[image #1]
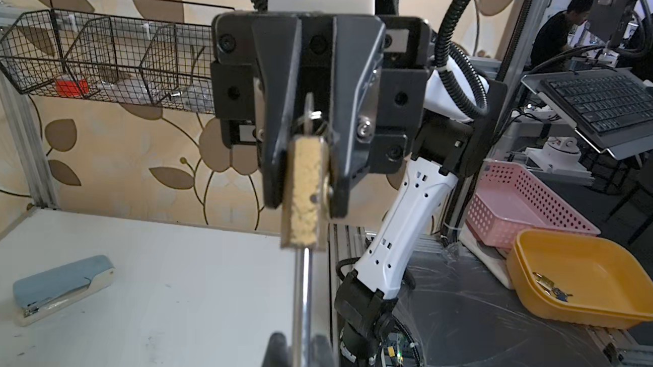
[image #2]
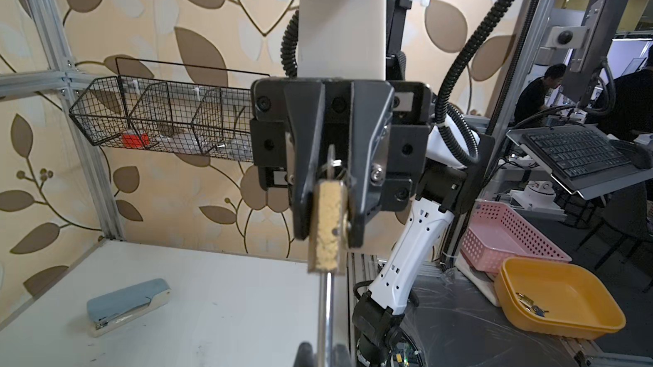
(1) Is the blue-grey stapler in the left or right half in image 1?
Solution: Left.
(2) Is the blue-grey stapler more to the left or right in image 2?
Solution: Left.
